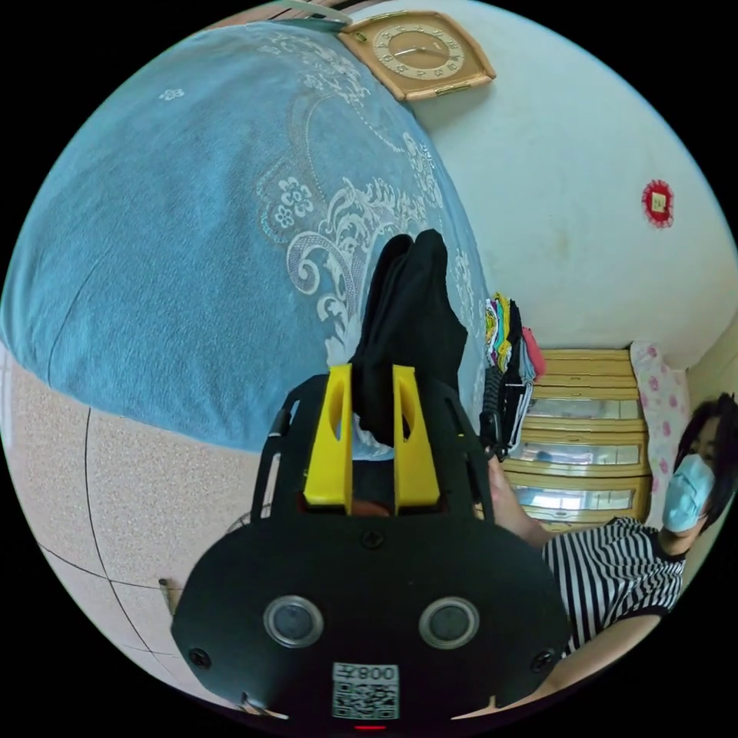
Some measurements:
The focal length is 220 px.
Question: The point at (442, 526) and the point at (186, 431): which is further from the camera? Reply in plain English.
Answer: Looks like the point at (186, 431).

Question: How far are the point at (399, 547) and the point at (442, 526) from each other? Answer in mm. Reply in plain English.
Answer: Estimated: 13 millimeters.

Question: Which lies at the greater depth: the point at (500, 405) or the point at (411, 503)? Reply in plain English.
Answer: I'd go with the point at (500, 405).

